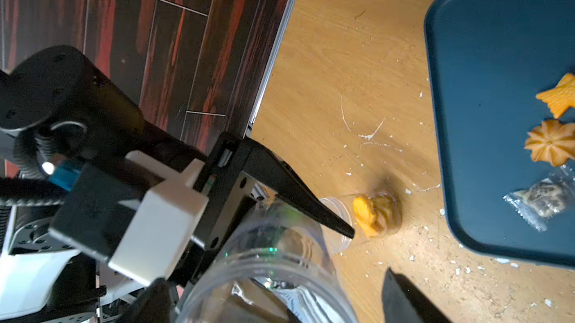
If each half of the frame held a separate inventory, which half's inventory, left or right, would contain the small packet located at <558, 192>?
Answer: right
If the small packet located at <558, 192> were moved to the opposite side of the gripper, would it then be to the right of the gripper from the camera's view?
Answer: no
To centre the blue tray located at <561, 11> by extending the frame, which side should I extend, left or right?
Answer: right
